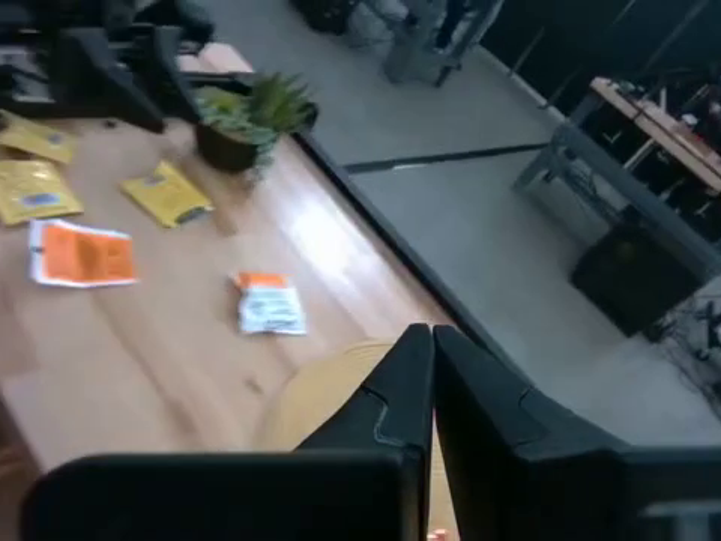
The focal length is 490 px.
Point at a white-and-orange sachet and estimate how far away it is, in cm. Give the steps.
Position in the image: (272, 305)
Opposite edges: (238, 303), (301, 303)
Apparent size = 301 - 238 = 63 px
Real size: about 6.5 cm
Distance = focal length * real size / apparent size = 490 * 6.5 / 63 = 50.6 cm
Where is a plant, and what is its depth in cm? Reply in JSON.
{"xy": [250, 111], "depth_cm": 56.3}
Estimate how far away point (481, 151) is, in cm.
338.8
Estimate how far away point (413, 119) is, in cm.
317.0
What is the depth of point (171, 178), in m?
0.532
